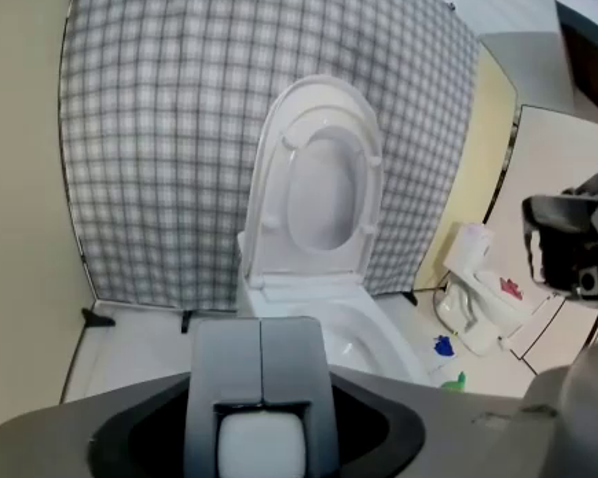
Operator: depth from camera for the toilet at (319,235)
[millimetres] Digits only.
Robot: 605
Operator: depth from camera for point (288,195)
[millimetres] Digits only.
Robot: 474
Operator: depth from camera for point (389,352)
[millimetres] Digits only.
Robot: 451
